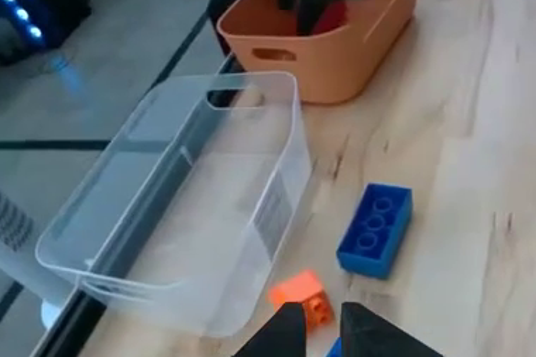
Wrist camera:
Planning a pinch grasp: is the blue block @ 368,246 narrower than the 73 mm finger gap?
yes
